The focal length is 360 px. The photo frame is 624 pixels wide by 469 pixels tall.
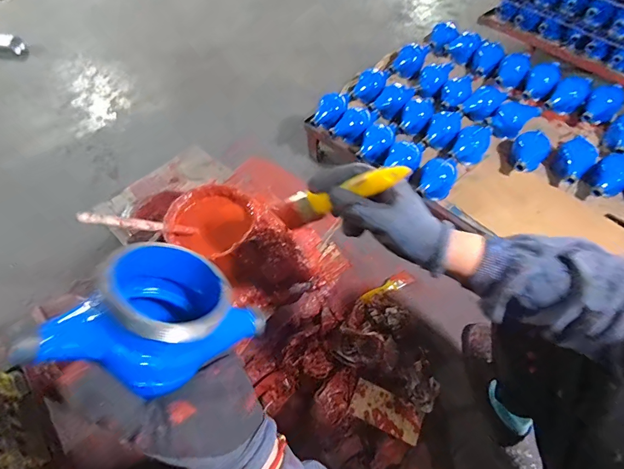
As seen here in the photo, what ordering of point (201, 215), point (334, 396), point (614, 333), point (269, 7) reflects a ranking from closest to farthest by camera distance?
point (614, 333)
point (201, 215)
point (334, 396)
point (269, 7)

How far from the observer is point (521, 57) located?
1.22 meters

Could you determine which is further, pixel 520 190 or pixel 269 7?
pixel 269 7

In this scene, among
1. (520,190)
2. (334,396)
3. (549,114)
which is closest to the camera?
(334,396)

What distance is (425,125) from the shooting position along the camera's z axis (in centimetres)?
112.3

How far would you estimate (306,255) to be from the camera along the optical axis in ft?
2.09

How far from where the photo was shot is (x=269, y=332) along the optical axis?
34.26 inches

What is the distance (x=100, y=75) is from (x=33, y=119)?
0.48m

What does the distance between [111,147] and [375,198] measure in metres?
1.53

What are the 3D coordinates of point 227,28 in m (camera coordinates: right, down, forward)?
(-0.424, -1.033, 1.828)

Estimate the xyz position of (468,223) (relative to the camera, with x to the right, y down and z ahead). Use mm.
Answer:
(398, -27, 928)

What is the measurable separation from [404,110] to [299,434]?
36.20 inches

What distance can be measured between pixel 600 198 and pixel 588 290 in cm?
85.6

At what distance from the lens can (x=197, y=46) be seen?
1858mm

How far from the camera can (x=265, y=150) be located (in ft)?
4.60

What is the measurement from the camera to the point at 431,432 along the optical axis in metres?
0.78

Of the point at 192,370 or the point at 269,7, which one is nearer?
the point at 192,370

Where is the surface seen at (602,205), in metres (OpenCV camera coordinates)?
(0.773, -0.078, 0.970)

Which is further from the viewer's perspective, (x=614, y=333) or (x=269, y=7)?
(x=269, y=7)

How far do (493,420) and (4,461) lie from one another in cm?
93.9

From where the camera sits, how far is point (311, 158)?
127.8 centimetres

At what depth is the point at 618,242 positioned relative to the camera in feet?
3.06

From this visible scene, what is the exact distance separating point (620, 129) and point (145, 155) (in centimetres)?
174.1
